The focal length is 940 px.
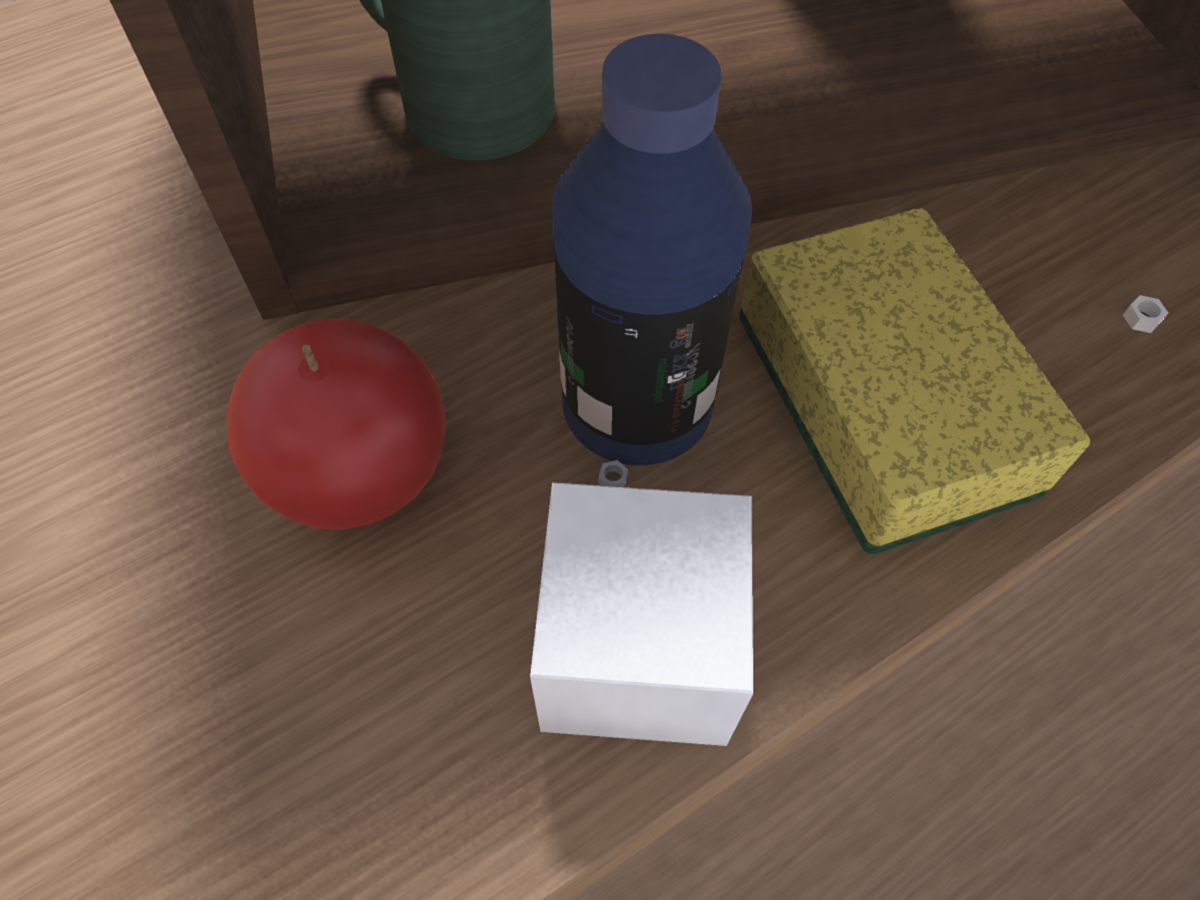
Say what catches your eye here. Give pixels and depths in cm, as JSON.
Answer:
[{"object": "sponge", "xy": [905, 379], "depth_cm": 32.3}]

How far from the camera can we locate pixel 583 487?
278 millimetres

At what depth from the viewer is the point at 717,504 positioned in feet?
0.903

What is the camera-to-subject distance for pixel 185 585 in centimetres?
32.4

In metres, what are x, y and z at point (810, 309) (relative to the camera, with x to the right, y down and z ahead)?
(0.076, -0.051, 0.338)

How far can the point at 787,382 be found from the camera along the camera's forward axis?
354mm

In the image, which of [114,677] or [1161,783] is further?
[1161,783]

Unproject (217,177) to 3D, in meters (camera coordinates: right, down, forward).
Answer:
(-0.130, -0.092, 0.320)

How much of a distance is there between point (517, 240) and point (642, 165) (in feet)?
0.490

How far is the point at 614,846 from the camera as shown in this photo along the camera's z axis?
28.3 centimetres

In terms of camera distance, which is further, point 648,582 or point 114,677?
point 114,677

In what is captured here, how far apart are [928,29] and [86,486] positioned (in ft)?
1.398

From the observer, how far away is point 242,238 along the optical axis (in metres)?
0.345

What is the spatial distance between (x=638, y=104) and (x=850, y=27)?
283 mm

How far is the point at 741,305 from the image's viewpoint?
38.9 centimetres

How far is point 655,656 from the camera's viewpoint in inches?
9.92

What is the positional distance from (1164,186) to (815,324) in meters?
0.213

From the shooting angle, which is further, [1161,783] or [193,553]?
[1161,783]
